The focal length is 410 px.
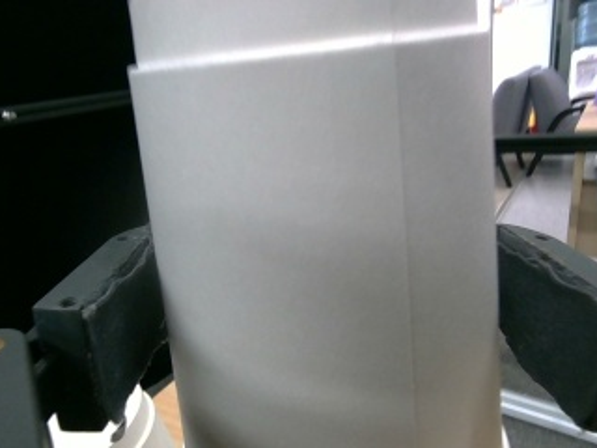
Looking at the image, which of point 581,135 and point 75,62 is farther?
point 75,62

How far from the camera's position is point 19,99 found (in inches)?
35.01

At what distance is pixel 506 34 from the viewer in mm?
4146

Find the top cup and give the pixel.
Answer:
(319, 252)

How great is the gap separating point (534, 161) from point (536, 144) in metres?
2.79

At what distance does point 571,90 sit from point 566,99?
90.4 cm

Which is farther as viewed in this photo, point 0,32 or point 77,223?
point 77,223

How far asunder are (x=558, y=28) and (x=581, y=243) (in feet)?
12.07

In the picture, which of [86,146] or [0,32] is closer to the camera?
[0,32]

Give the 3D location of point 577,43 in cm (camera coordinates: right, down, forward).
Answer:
(261.5, -169.0, 380.7)

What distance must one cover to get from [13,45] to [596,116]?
5.347 feet

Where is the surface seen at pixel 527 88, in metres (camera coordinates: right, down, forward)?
(1.710, -1.013, 3.037)

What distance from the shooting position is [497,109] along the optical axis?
303.0 cm

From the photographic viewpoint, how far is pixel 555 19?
3923 millimetres

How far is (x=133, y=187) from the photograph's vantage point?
1.13m

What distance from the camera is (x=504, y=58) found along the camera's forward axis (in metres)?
4.22

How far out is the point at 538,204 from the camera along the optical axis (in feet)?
8.54

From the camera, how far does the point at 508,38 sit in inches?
163.31
